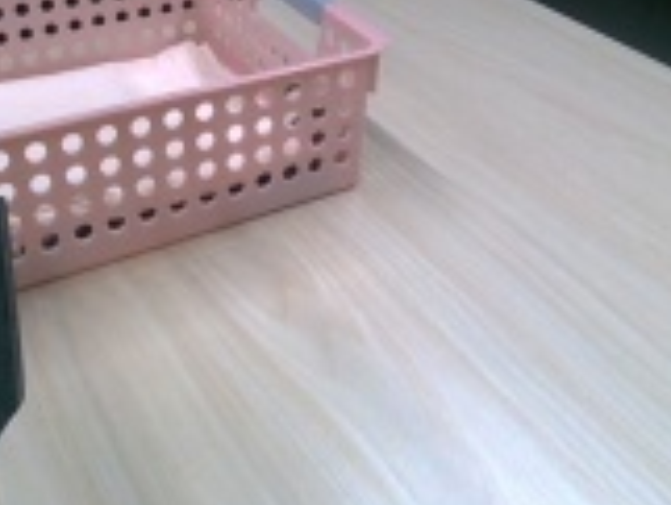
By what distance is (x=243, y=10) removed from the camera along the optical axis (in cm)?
55.9

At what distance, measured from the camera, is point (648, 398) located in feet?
1.21

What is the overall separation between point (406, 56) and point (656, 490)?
377 mm

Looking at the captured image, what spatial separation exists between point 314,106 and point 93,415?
17.6 centimetres

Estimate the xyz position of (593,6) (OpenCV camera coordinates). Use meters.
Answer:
(0.521, -0.496, 1.768)

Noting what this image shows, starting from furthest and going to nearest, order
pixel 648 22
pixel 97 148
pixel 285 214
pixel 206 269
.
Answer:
1. pixel 648 22
2. pixel 285 214
3. pixel 206 269
4. pixel 97 148

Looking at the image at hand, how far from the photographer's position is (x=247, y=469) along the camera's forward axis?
0.34m

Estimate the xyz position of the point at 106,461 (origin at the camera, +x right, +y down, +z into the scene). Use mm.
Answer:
(-82, 74, 339)

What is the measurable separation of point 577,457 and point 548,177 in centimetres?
20.0

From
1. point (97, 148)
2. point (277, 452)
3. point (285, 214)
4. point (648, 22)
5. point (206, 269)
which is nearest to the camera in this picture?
point (277, 452)

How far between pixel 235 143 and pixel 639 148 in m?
0.26

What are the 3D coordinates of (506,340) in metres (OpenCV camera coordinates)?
(0.074, 0.037, 0.395)

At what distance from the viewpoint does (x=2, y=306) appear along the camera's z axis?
79 mm

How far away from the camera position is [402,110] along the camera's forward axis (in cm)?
56.2

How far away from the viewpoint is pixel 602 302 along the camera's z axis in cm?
41.7

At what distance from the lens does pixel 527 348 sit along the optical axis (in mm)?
392

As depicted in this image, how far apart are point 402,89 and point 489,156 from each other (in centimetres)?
9.5

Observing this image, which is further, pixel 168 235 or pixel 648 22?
pixel 648 22

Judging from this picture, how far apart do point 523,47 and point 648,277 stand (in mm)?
270

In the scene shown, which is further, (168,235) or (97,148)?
(168,235)

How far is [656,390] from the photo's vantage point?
0.37m

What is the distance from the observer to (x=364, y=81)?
443 mm

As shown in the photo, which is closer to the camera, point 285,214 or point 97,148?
point 97,148
